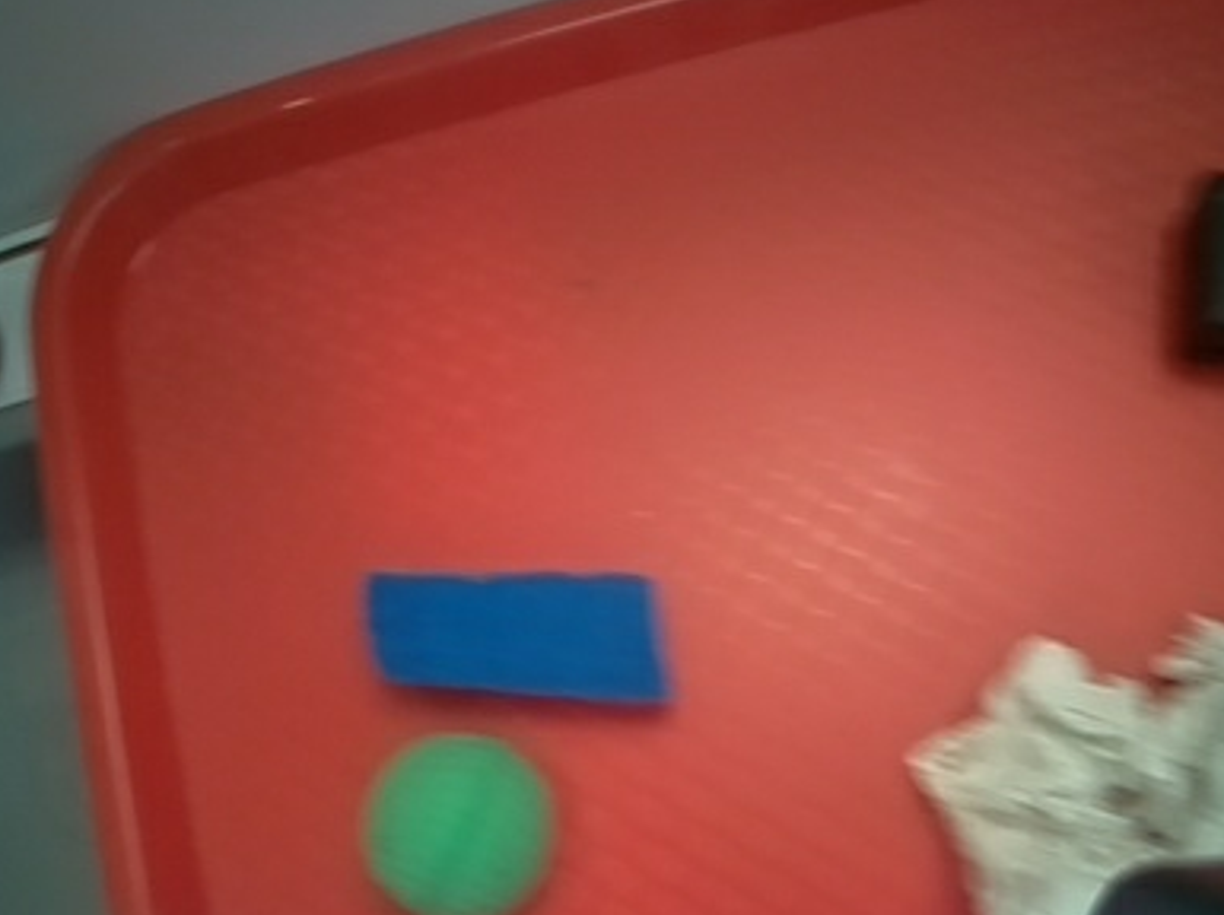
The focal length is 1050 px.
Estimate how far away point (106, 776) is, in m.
0.245
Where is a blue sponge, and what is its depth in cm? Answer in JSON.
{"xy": [510, 633], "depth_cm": 25.0}
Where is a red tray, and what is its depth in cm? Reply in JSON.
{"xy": [745, 281], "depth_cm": 27.1}
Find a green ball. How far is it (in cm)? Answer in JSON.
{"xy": [462, 808], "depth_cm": 21.3}
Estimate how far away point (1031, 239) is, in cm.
26.9
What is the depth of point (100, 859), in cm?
25.6
